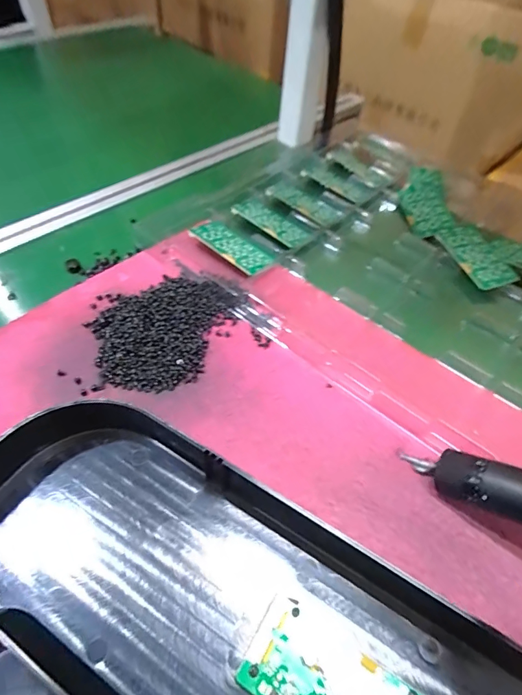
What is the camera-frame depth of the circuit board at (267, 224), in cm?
48.8
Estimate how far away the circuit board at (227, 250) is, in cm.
45.2
